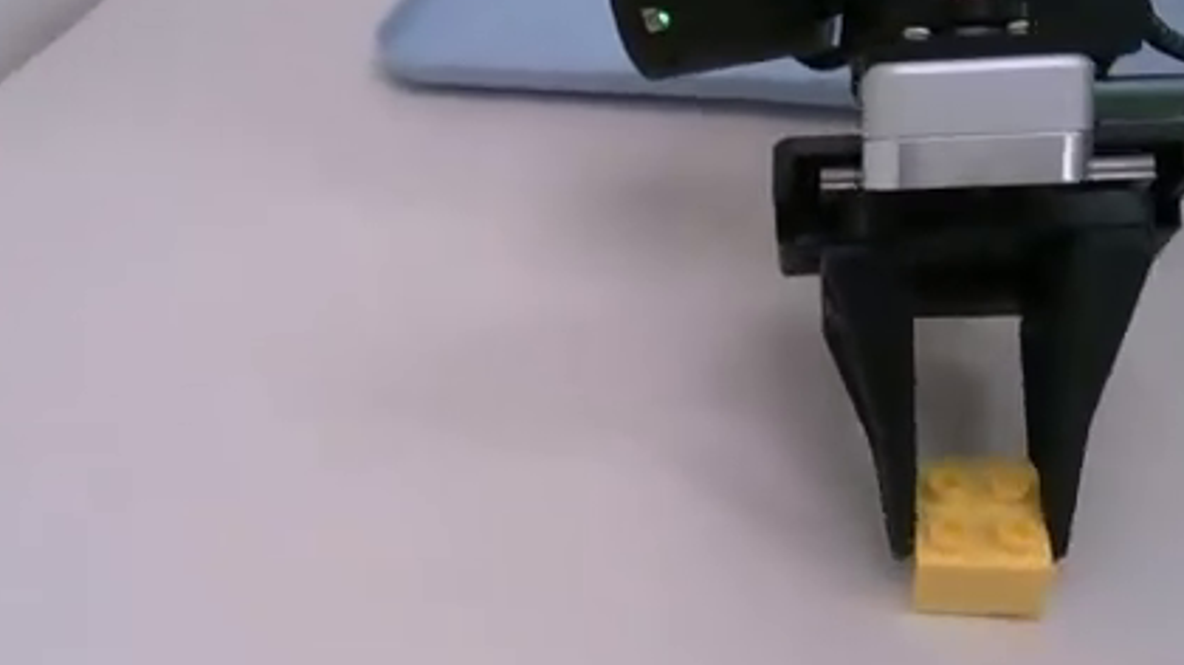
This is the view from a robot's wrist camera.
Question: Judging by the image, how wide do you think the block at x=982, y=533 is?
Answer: 3.1 centimeters

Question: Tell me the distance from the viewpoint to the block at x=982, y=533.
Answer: 27.3 centimeters

